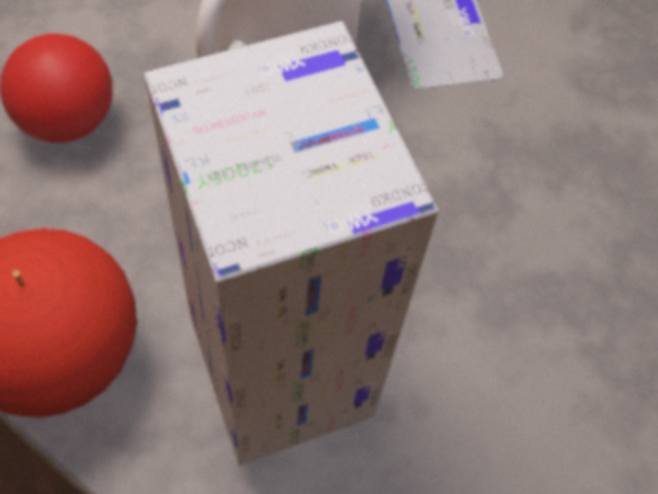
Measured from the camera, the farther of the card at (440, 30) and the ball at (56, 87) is the card.
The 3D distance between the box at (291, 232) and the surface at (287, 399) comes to 5 inches.
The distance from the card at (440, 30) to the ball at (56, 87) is 9 inches.
